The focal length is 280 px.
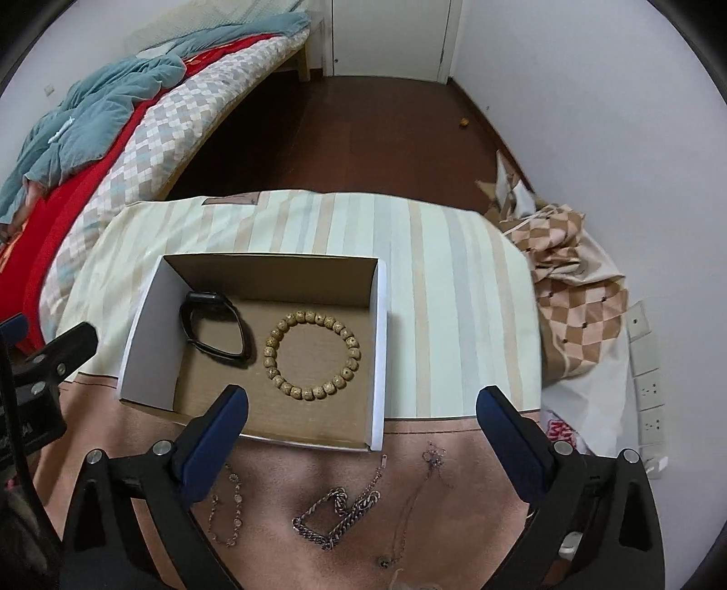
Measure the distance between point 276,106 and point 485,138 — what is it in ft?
3.953

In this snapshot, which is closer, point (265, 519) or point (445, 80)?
point (265, 519)

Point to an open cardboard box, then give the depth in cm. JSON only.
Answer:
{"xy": [136, 344], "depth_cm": 15.3}

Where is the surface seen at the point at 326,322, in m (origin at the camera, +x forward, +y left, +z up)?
(0.229, 0.029, -0.012)

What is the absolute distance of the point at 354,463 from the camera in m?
0.188

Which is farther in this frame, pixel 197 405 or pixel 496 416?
pixel 197 405

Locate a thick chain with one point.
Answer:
(336, 513)

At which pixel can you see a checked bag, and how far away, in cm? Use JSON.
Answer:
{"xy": [577, 295], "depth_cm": 51.1}

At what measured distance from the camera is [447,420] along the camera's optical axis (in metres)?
0.203

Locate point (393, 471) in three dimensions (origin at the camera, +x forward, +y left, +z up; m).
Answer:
(0.186, -0.024, -0.124)

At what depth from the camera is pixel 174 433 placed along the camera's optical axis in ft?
0.611

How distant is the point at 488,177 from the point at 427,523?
49.15 inches

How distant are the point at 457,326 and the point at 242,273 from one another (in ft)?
0.609

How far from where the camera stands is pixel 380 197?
1.004 ft

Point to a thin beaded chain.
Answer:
[226, 508]

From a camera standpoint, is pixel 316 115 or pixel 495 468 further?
pixel 316 115

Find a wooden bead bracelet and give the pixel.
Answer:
[313, 354]

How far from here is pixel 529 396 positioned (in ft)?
0.689

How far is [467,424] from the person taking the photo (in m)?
0.202

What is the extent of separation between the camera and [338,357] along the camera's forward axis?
0.222 m

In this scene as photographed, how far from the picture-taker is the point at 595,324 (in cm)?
46.6

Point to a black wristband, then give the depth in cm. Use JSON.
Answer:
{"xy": [213, 328], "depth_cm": 22.8}

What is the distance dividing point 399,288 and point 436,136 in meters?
1.270
